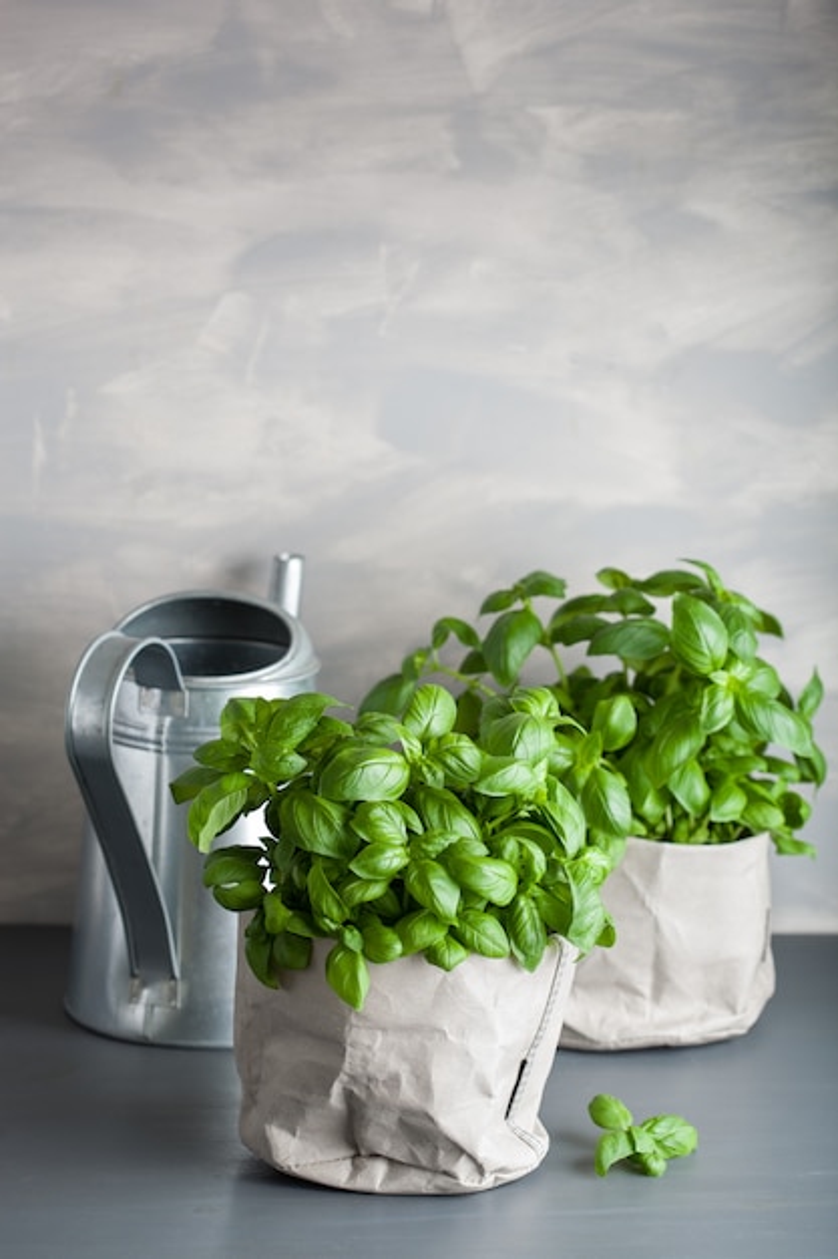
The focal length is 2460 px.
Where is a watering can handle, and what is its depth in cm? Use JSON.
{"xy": [113, 797], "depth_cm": 121.5}
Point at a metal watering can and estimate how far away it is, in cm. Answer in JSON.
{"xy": [137, 817], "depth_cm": 129.0}
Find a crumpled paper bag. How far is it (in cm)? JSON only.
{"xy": [400, 1072], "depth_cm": 110.1}
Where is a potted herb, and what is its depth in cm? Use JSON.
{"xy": [406, 928], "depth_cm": 107.8}
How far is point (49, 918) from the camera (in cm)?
147.1
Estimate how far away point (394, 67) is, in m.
1.412
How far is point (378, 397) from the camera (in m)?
1.438
